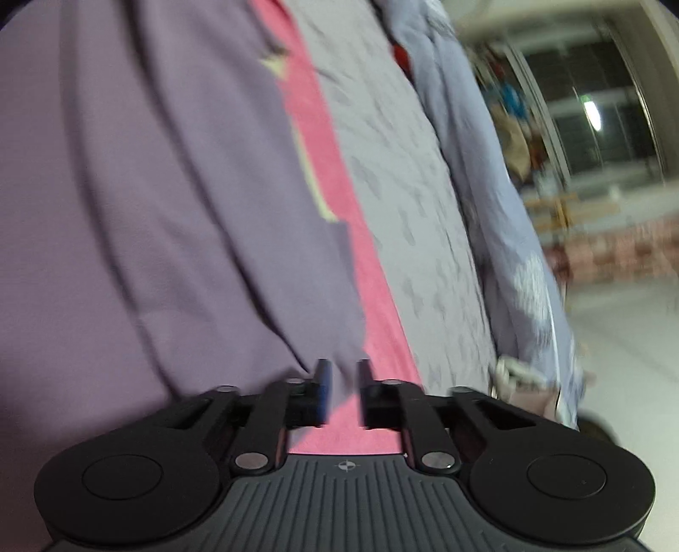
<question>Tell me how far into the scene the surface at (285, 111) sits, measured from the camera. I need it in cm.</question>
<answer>Roughly 21.0 cm.</answer>
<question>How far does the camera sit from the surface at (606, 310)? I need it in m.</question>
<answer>Roughly 1.720 m.</answer>
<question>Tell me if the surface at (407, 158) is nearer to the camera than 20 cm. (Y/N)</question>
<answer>N.</answer>
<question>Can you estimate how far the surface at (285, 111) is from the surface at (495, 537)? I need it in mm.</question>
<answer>Roughly 259 mm.</answer>
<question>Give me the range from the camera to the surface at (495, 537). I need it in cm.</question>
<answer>Roughly 3.4 cm.</answer>
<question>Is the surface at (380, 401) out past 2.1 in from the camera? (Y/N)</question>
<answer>Y.</answer>
